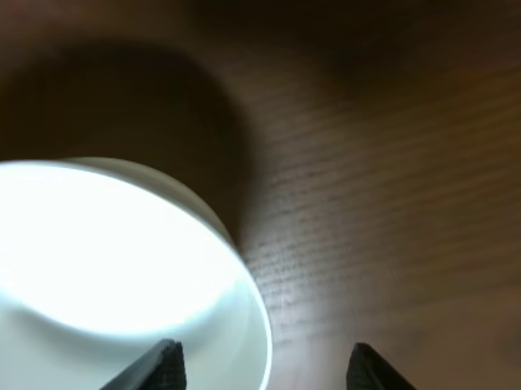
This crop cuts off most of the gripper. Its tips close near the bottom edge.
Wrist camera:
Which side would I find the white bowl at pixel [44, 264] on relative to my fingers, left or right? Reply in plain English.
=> Pretty sure it's left.
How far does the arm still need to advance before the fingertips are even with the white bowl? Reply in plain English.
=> 0.062 metres along the approach axis.
